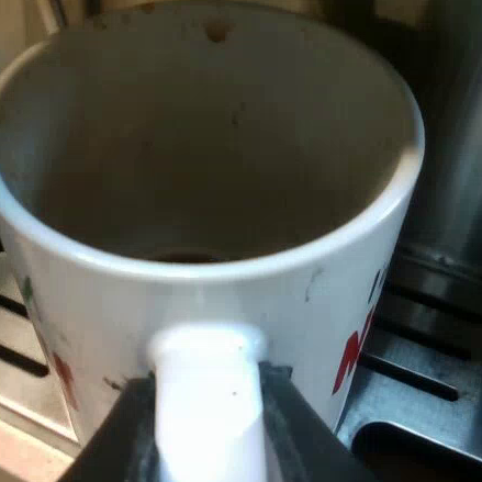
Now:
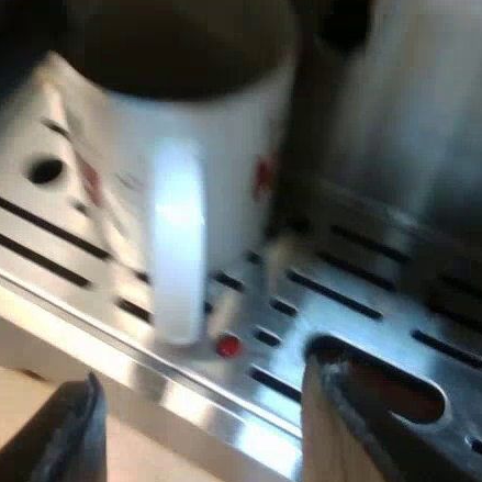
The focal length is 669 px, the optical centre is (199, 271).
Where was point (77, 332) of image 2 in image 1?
[32, 441]
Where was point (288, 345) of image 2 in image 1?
hidden
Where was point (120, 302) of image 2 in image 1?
hidden
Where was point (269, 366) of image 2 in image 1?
hidden
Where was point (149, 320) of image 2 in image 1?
hidden
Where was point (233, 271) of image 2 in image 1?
hidden
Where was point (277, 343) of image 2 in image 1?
hidden
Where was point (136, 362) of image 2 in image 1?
hidden
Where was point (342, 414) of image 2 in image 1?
on the gripper
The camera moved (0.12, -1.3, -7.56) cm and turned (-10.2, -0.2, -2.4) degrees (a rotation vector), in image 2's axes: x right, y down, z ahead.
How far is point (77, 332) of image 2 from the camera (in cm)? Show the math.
Same point in image 1: (32, 441)
Lens distortion: small
Without the rotation = (32, 441) rotated by (10.2, 0.2, 2.4) degrees = (35, 312)
Shift in x = 35 - 77 = -42 px
Pixels from centre = 35 - 199 = -164 px
Depth = (focal length * move right - pixels from centre * move ahead) / shift = (669 * 0.12 - (-164) * (-7.56)) / (-42) = (80.28 - 1239.84) / (-42) = -1159.56 / (-42) = 27.6 cm
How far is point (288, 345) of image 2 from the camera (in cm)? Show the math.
Same point in image 1: hidden, so can't triangulate
Depth ~ 27.3 cm
